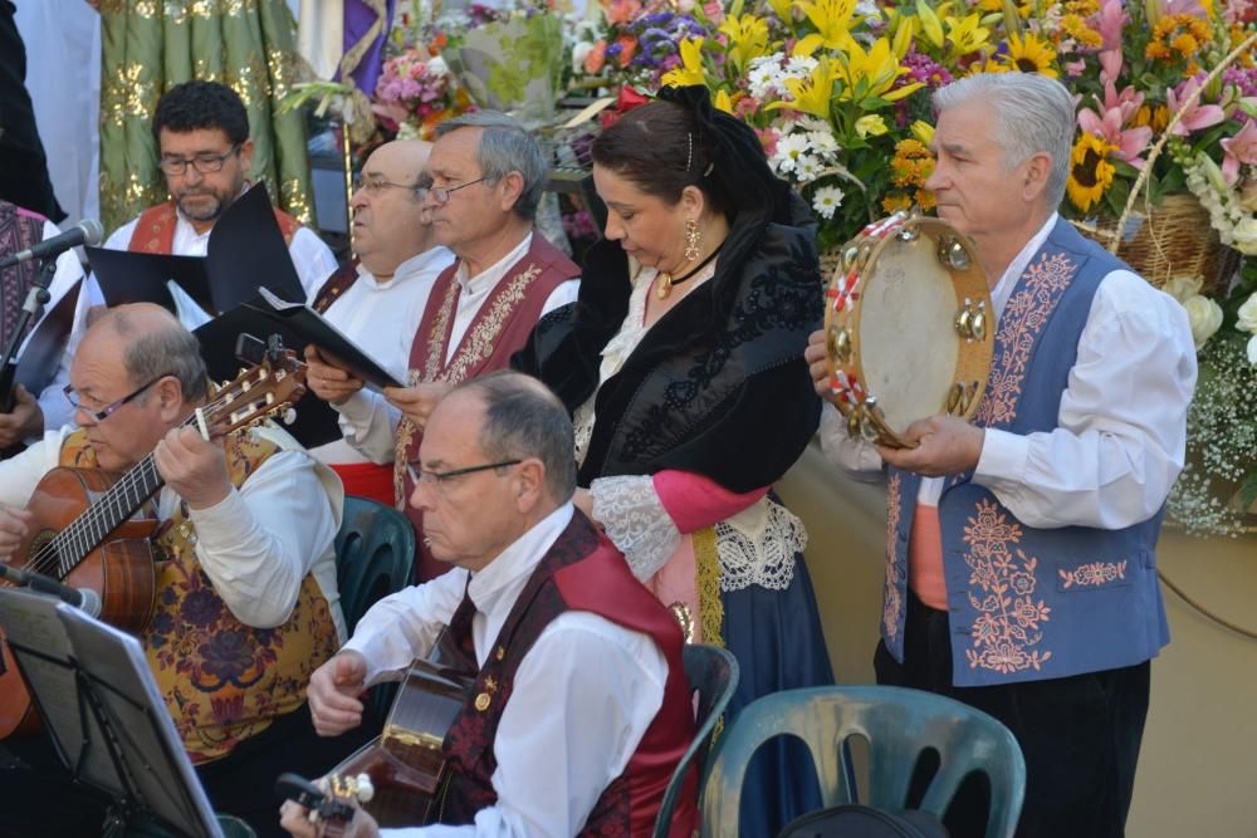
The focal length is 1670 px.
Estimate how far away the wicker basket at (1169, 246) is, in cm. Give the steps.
Edges: (1115, 253), (1236, 253)
Actual size ≈ 26.4 cm
Size in pixels = 1236 - 1115 = 121 px
Depth = focal length * actual size / size in pixels = 1670 * 26.4 / 121 = 364.4 cm
